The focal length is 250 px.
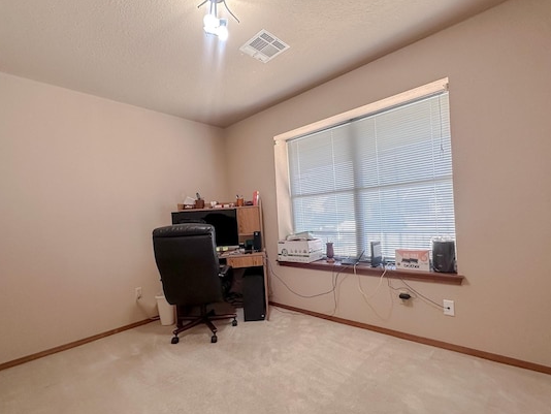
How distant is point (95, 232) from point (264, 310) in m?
2.01

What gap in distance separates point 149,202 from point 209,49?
1890 millimetres

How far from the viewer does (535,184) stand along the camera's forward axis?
5.51 feet

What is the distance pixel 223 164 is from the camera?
3999 mm

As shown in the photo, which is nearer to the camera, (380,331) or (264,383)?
(264,383)

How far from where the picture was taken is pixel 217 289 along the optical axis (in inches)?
94.9

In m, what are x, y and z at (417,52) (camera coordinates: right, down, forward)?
(1.18, -1.28, 2.18)

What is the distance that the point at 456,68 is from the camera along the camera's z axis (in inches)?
78.5

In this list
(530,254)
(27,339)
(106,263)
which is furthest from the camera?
(106,263)

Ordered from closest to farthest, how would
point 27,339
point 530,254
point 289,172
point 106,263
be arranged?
point 530,254 → point 27,339 → point 106,263 → point 289,172

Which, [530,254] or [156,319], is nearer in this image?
[530,254]

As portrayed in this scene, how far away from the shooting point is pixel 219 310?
3.25 meters

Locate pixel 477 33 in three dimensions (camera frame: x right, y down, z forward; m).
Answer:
(1.46, -1.25, 1.90)

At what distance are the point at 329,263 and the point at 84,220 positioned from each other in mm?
2623

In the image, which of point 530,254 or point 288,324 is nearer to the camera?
point 530,254

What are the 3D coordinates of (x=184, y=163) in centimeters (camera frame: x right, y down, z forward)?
(-124, -58, 352)

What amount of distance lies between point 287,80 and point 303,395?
2.77 m

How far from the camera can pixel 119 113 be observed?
2993 mm

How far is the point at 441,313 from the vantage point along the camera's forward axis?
6.63 ft

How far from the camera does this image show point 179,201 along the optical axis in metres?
3.43

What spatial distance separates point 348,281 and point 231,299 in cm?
167

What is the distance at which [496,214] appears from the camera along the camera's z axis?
1815mm

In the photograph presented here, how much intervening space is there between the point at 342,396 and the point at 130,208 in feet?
9.29
